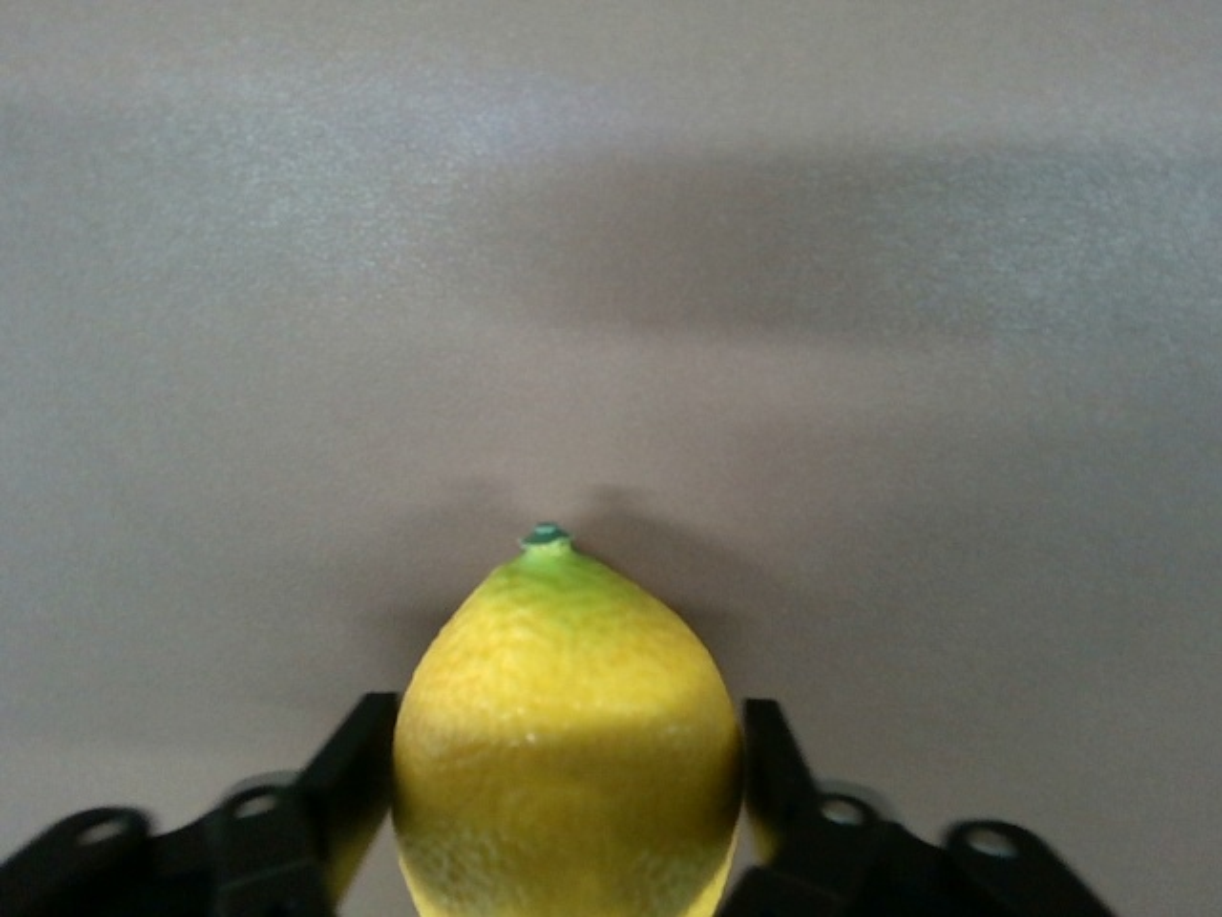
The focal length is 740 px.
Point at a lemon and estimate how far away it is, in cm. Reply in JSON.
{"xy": [566, 730], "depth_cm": 11.6}
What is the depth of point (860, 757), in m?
0.17
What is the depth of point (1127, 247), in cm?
13.7
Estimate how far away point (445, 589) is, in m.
0.16
